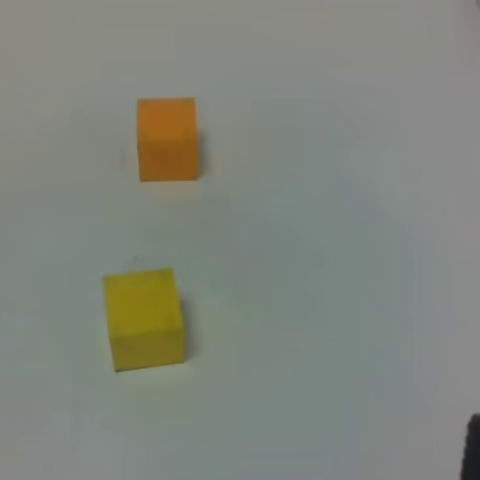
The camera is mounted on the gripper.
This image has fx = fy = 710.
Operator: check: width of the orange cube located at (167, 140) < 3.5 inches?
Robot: yes
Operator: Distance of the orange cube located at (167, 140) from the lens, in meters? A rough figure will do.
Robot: about 0.47 meters
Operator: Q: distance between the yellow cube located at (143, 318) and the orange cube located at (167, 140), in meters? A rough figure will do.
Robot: about 0.14 meters
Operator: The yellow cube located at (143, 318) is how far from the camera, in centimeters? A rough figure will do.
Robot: about 38 centimeters
